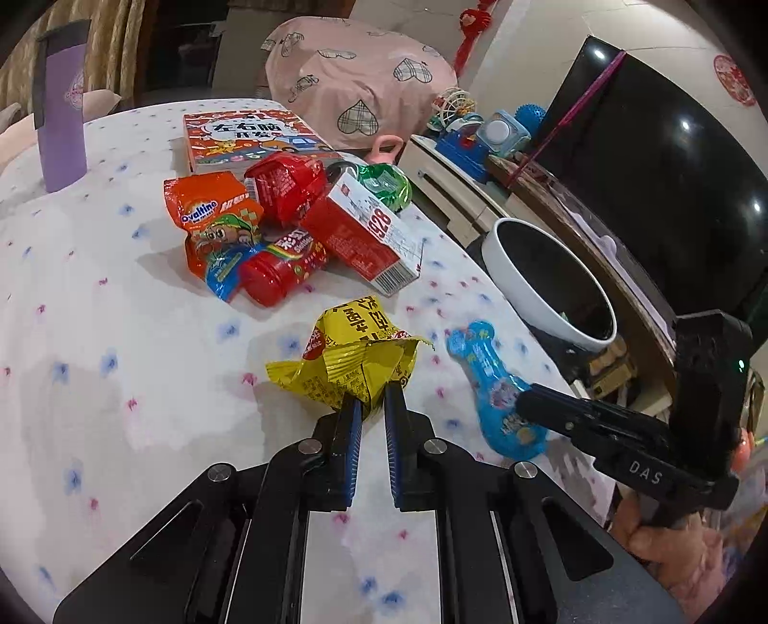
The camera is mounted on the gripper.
The vector from the orange snack bag at x=211, y=216 to the crumpled yellow wrapper at x=351, y=355 has a length of 5 inches.
Comparing the green wrapper at x=384, y=185 with the orange snack bag at x=211, y=216, the nearer to the camera is the orange snack bag.
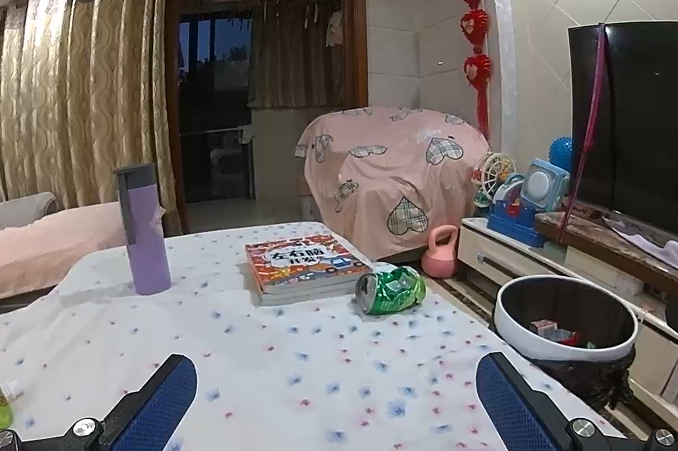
The vector from the flowery tablecloth at x=293, y=392 to the purple bottle at x=141, y=228 has a length of 13 inches.
Comparing the flowery tablecloth at x=293, y=392 with the purple bottle at x=141, y=228, the nearer to the camera is the flowery tablecloth.
